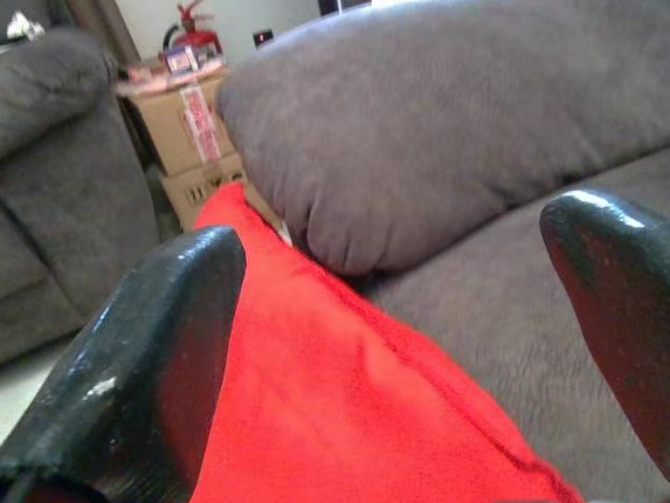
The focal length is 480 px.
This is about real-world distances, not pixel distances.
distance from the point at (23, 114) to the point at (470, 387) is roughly 0.760m
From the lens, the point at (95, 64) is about 0.758m away.
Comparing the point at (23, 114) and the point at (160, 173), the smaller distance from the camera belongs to the point at (23, 114).
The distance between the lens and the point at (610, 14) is 0.405m.
